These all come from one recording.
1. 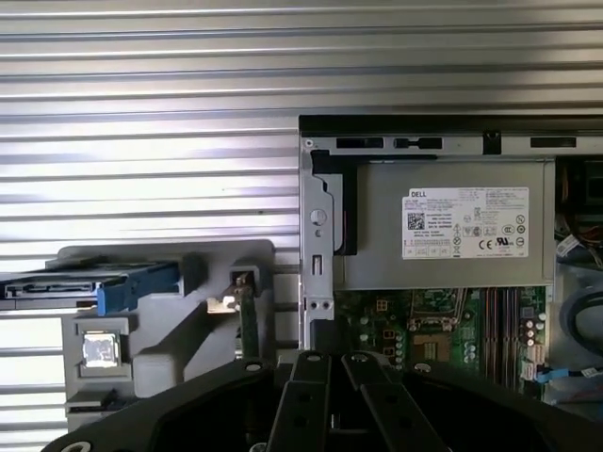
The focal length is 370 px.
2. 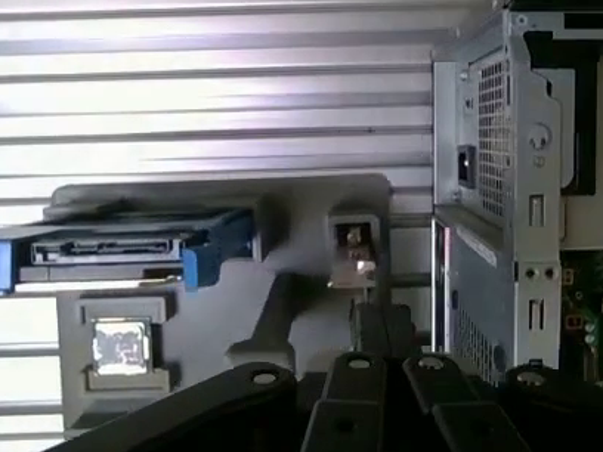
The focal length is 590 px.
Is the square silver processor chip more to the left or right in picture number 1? Left
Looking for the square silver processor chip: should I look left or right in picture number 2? Left
